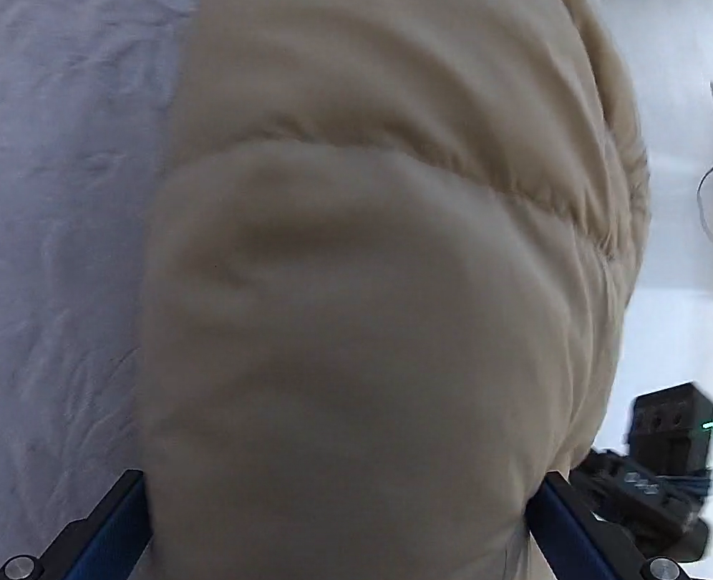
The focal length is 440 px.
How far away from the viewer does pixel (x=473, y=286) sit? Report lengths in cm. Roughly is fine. I'd say 8 cm.
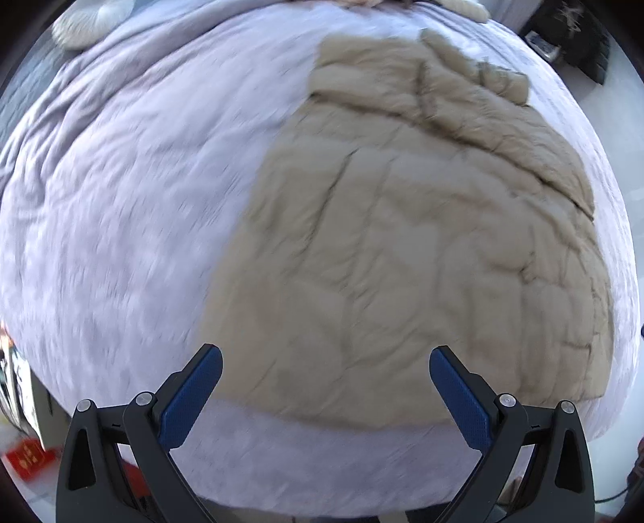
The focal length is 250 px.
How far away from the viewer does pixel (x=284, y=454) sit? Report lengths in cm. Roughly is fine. I'd say 16 cm.
